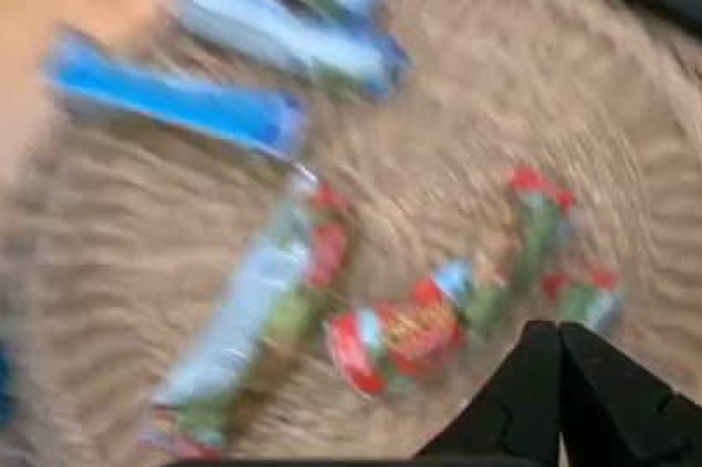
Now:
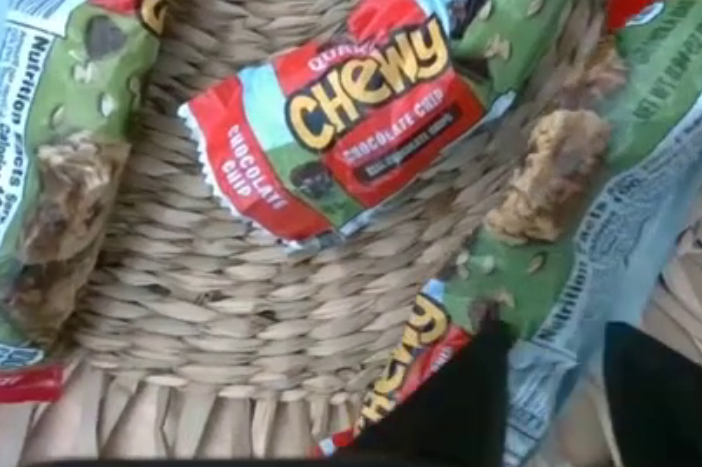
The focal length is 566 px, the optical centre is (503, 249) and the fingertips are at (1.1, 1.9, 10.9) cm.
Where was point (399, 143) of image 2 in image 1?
[427, 350]
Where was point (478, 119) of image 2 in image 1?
[464, 344]
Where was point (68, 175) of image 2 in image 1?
[275, 348]
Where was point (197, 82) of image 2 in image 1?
[331, 315]
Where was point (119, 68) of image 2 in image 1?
[306, 304]
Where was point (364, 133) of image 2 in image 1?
[411, 343]
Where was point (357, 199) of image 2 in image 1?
[402, 374]
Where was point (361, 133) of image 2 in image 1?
[409, 342]
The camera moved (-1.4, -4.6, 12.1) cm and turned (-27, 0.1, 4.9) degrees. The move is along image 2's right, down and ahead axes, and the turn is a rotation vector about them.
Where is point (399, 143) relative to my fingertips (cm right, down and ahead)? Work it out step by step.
Same point in image 1: (427, 350)
Lens distortion: small
With the camera's turn undone = (427, 350) rotated by (27, -0.1, -4.9) degrees = (421, 84)
Parallax in y = 84 - 143 = -59 px
Pixels from centre = 84 - 249 = -165 px
Depth = (focal length * move down - pixels from centre * move ahead) / parallax = (566 * (-4.6) - (-165) * 12.1) / (-59) = (-2603.6 - (-1996.5)) / (-59) = -607.1 / (-59) = 10.3 cm
Right of the camera = (x - centre x) * depth / focal length = (399 - 503) * 10.3 / 566 = -1.9 cm
Down from the camera = (y - centre y) * depth / focal length = (143 - 249) * 10.3 / 566 = -1.9 cm
From the fingertips = (right, down, depth) - fingertips = (-1.9, -1.9, 10.3) - (1.1, 1.9, 10.9) = (-3.0, -3.8, -0.6) cm
Between the fingers? no
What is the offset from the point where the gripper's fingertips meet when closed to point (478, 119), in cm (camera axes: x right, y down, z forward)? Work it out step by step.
Same point in image 1: (464, 344)
Lens distortion: too large to triangulate
Estimated depth ≈ 11.0 cm
Right of the camera = (x - centre x) * depth / focal length = (478 - 503) * 11.0 / 566 = -0.5 cm
Down from the camera = (y - centre y) * depth / focal length = (119 - 249) * 11.0 / 566 = -2.5 cm
From the fingertips = (right, down, depth) - fingertips = (-0.5, -2.5, 11.0) - (1.1, 1.9, 10.9) = (-1.6, -4.4, 0.1) cm
Between the fingers? no
